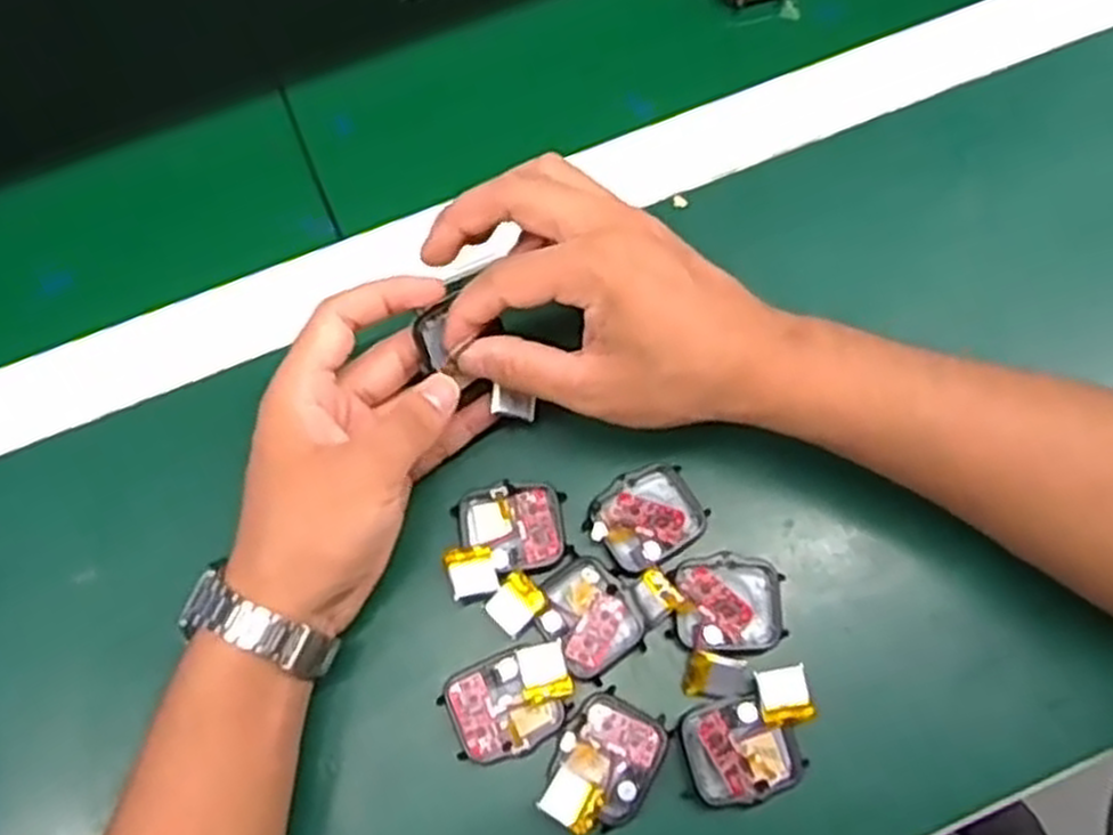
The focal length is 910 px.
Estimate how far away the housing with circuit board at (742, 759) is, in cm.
35.8
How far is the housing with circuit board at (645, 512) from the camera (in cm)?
38.5
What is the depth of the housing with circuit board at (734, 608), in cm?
37.2
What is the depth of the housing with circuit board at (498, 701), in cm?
36.6
